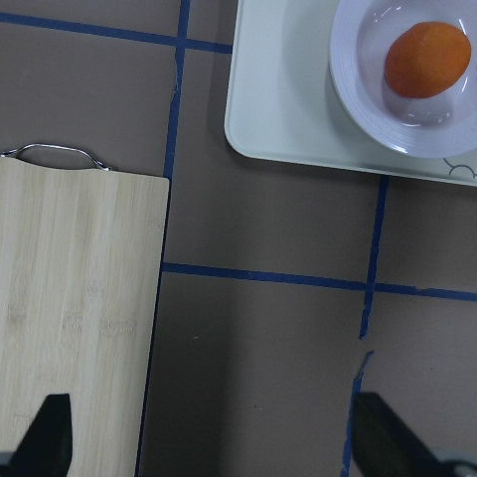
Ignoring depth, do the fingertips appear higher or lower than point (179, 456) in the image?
Higher.
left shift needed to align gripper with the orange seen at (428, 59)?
no
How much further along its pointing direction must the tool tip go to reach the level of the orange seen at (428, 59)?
Roughly 12.0 in.
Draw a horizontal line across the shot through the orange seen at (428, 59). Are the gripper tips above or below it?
Below.
